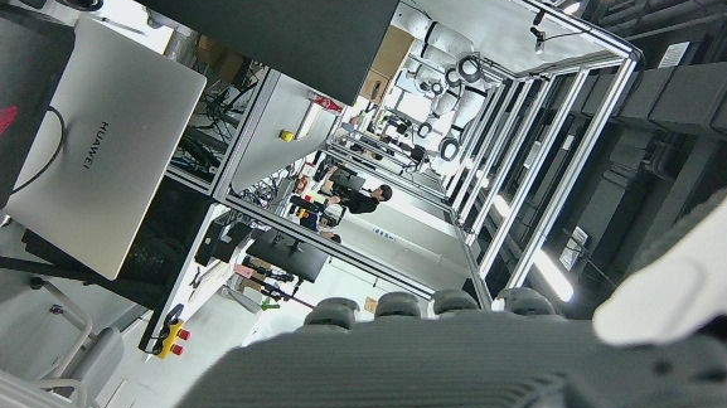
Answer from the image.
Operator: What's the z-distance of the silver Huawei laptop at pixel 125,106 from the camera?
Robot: The silver Huawei laptop at pixel 125,106 lies at roughly 0.814 m from the camera.
